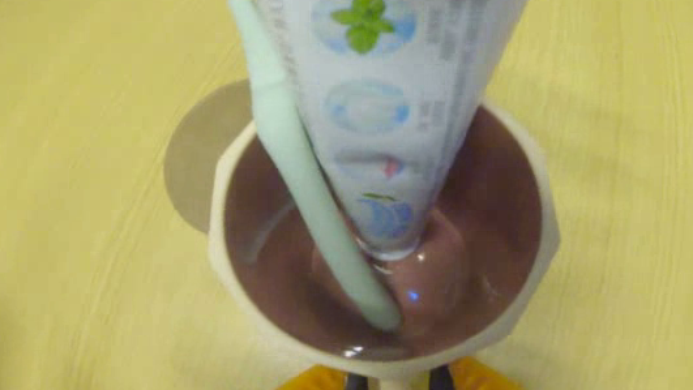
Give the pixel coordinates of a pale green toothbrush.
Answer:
(260, 80)

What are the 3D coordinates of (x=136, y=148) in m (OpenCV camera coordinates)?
(-0.123, -0.028, 0.220)

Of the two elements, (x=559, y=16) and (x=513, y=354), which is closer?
(x=513, y=354)

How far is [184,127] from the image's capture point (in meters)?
0.220

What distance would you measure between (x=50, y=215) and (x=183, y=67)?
0.137 meters

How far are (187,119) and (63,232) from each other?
112 millimetres

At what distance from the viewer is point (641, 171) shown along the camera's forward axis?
0.178m

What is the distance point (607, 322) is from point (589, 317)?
1.0cm

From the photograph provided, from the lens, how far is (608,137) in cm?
18.7

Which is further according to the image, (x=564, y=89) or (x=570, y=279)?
(x=564, y=89)

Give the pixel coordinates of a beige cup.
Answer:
(279,325)

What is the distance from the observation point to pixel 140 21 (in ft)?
0.863

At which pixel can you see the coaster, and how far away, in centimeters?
(201, 138), 21.7 centimeters

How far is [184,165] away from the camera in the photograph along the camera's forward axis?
212mm

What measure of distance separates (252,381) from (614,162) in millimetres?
215

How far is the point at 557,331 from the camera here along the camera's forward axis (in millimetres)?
160

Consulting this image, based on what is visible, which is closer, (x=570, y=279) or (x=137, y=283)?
(x=570, y=279)

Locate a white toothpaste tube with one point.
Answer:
(384, 13)

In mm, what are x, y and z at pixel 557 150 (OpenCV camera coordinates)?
(105, -24, 188)

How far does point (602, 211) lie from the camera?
0.175 meters

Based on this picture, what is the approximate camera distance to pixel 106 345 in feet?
0.609
